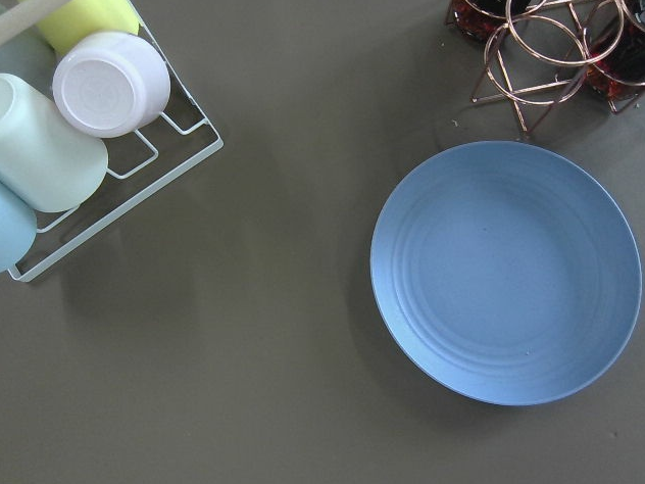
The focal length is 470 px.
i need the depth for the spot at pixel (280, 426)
40.6cm
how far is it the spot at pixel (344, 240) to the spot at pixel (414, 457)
19.6cm
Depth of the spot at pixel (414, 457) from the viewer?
39.6cm
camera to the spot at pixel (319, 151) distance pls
46.0cm
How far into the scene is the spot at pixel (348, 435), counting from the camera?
40.2cm
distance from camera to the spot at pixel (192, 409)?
41.2cm
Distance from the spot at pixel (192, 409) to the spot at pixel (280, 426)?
7.8cm
